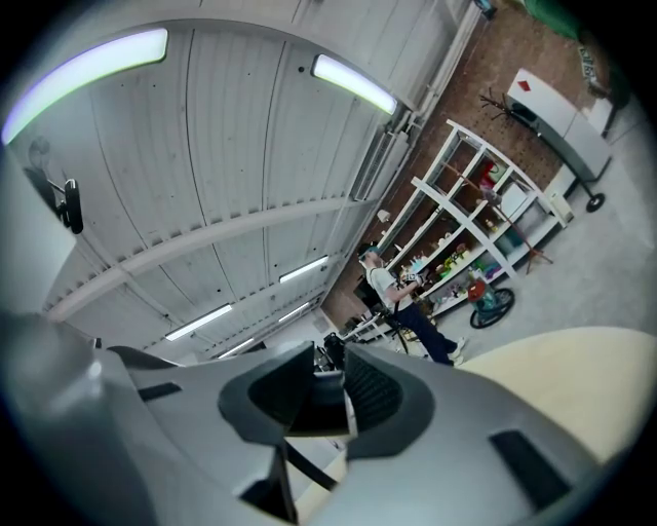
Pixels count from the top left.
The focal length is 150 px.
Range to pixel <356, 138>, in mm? approximately 1852 millimeters
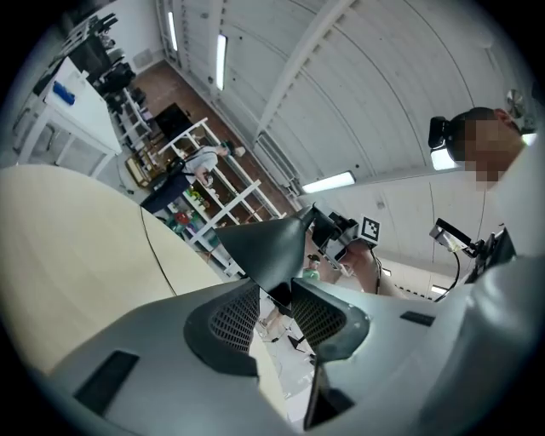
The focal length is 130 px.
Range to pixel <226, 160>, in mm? approximately 2974 millimeters
